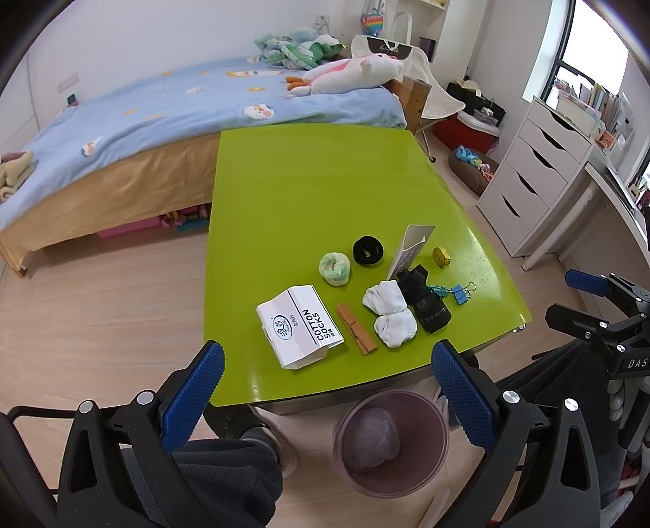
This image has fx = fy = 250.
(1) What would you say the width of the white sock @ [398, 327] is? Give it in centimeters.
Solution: 4.1cm
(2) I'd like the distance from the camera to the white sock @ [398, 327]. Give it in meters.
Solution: 0.243m
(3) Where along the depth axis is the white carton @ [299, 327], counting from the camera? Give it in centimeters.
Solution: 22.0cm
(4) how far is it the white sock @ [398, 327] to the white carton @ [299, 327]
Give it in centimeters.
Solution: 10.0cm
